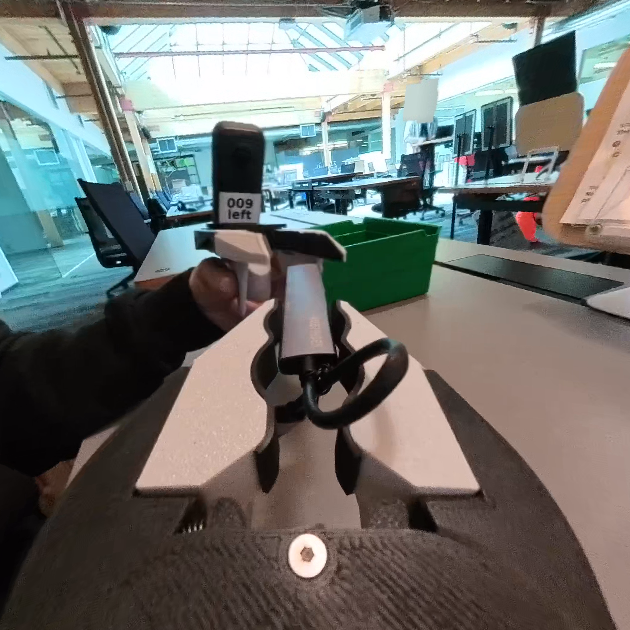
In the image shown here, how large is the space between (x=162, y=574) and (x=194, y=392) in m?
0.043

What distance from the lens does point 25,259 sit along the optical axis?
4492 mm

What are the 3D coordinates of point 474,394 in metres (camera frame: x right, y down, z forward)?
(0.140, 0.073, 0.285)

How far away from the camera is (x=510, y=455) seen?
69 mm

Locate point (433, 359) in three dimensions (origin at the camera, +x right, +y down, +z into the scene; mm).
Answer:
(125, 50, 343)

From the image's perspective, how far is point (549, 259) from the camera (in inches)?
23.83

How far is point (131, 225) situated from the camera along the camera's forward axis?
1332 millimetres

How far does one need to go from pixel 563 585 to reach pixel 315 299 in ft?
0.372

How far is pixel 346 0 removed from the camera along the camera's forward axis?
483.8 centimetres

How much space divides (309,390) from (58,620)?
0.070 meters

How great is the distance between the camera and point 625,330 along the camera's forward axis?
1.160ft

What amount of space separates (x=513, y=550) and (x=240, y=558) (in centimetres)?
4.5

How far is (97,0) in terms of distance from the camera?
3843 millimetres

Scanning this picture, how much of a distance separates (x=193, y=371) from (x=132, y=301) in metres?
0.278

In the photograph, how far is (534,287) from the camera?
49.4cm

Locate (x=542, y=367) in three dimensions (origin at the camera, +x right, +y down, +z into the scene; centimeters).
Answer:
(21.6, 5.2, 30.9)

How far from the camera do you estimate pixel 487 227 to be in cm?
243.5
